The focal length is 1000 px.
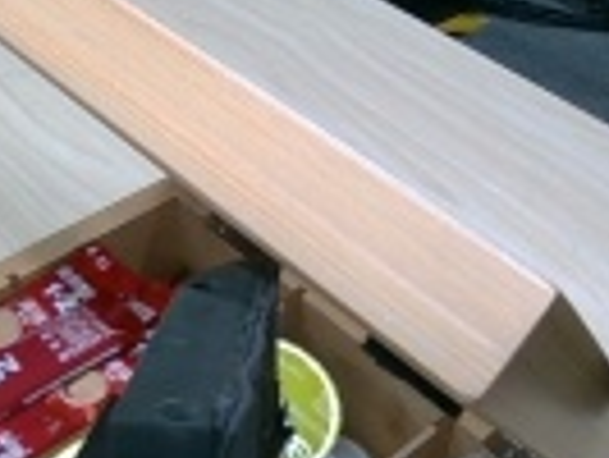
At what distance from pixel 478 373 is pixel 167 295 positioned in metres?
0.27

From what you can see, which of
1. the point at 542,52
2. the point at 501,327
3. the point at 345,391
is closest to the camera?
the point at 501,327

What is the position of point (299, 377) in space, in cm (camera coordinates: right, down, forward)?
(-0.1, 4.7, 31.3)

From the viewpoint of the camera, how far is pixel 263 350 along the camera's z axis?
84 millimetres

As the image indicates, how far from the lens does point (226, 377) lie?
76 millimetres

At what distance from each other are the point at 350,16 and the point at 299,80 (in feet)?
0.26

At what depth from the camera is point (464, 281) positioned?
3.50 inches

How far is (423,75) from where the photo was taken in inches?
22.79

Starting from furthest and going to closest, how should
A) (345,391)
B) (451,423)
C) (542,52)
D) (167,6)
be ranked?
1. (542,52)
2. (167,6)
3. (345,391)
4. (451,423)

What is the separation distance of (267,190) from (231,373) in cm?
2.7

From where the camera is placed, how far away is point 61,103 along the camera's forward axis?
548mm

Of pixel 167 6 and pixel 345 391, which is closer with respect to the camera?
pixel 345 391

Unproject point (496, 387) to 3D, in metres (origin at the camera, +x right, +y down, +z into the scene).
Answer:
(0.017, 0.014, 0.086)

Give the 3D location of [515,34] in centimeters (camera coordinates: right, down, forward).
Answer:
(39.1, -35.7, 182.5)

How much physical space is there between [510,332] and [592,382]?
0.03 m

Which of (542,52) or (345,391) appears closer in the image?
(345,391)

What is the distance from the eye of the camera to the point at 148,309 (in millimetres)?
340

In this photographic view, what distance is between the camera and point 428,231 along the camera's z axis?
0.09 meters

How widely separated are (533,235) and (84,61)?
0.38 m

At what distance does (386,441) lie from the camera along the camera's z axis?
33.4 cm

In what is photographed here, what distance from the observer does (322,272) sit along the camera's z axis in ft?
0.31

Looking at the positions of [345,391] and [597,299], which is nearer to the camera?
[345,391]

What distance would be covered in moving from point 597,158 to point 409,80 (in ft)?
0.38
